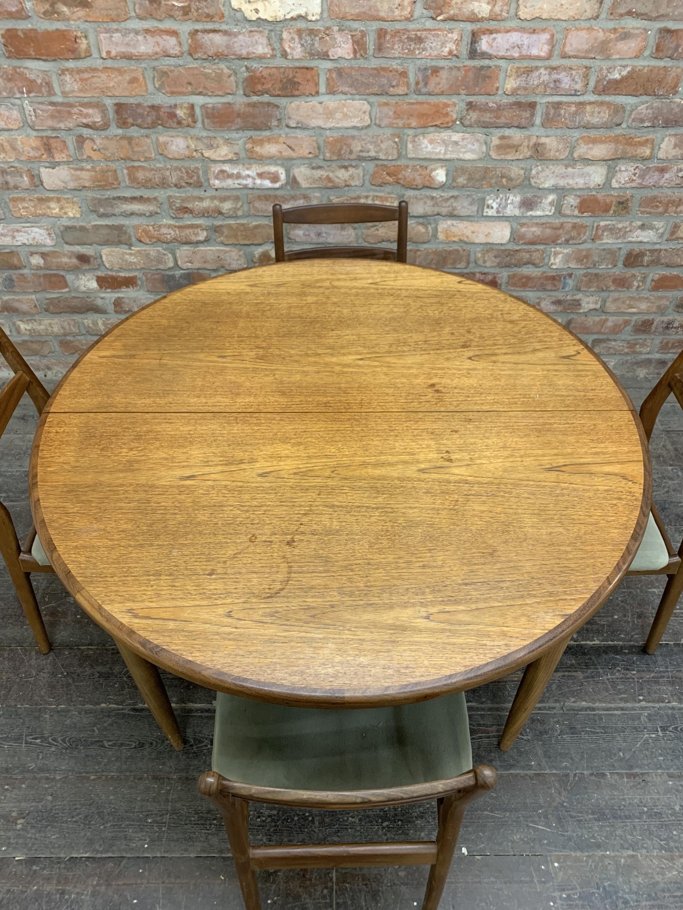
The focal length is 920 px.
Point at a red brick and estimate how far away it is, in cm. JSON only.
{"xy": [418, 43], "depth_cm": 246.9}
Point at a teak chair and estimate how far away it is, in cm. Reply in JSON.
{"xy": [341, 219], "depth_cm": 250.8}
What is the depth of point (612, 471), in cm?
183.9
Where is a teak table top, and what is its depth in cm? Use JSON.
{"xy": [341, 483], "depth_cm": 182.0}
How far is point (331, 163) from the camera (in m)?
2.700
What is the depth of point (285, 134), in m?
2.639
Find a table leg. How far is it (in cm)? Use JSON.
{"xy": [530, 692], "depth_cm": 202.7}
